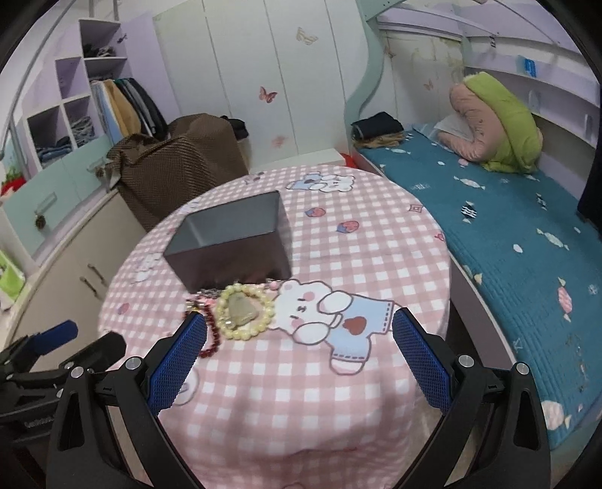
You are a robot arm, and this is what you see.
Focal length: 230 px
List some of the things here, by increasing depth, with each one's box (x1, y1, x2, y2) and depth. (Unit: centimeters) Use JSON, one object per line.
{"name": "dark brown box", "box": [163, 191, 292, 293], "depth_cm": 22.9}
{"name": "dark red bead bracelet", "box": [191, 301, 221, 358], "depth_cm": 25.3}
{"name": "brown cloth-covered chair", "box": [107, 114, 248, 232], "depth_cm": 86.1}
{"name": "white pillow", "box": [435, 112, 474, 142], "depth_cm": 104.7}
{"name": "folded dark clothing", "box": [352, 112, 404, 140], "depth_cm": 126.3}
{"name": "folded dark clothing", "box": [221, 115, 249, 141], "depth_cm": 130.2}

